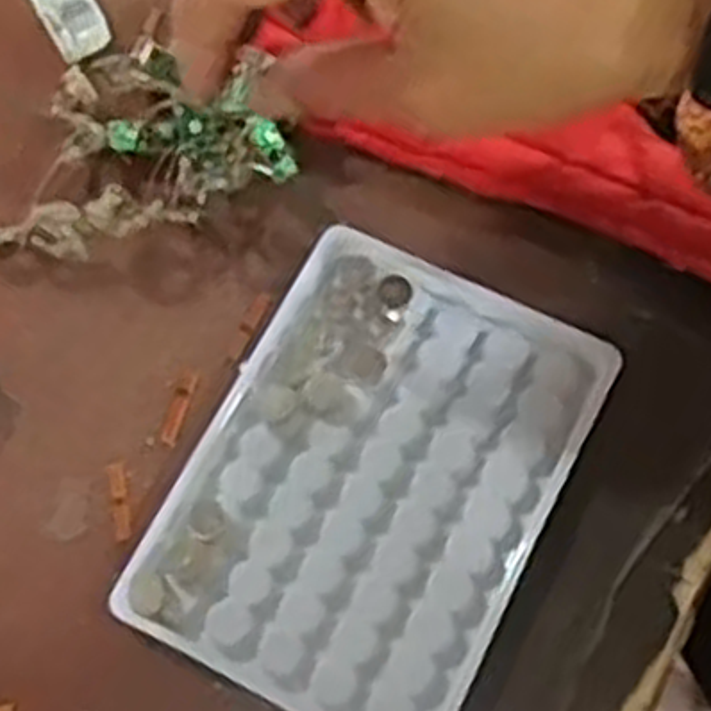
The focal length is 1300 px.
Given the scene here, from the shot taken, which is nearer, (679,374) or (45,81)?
(679,374)

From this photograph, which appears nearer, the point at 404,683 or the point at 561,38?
the point at 561,38

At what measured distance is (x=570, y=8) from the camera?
28.1 cm

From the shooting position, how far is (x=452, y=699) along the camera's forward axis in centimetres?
34.2

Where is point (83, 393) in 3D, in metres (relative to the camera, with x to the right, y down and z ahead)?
(-0.079, 0.011, 0.377)

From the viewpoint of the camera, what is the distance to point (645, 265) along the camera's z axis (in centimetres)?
38.5

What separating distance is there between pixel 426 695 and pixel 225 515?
0.07 m

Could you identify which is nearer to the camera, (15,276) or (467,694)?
(467,694)

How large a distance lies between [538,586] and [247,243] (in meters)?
0.13

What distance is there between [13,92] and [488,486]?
20.2cm

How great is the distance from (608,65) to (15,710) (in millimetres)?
222

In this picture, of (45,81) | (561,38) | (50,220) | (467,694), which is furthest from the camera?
(45,81)

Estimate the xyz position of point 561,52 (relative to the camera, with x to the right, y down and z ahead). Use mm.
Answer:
(45, -66, 283)

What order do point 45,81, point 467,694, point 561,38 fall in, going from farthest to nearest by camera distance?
point 45,81, point 467,694, point 561,38

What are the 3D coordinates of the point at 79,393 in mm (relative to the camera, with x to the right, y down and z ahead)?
(-80, 11, 377)

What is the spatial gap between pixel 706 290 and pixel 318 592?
141 millimetres

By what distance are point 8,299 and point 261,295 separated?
3.02 inches

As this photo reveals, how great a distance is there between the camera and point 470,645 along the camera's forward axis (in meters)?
0.35

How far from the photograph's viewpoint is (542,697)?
34.3cm

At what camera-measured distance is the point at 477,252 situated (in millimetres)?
393

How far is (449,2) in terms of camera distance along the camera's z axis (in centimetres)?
28.0

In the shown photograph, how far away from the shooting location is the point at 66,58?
16.49 inches

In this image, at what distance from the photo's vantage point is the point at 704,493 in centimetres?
36.6
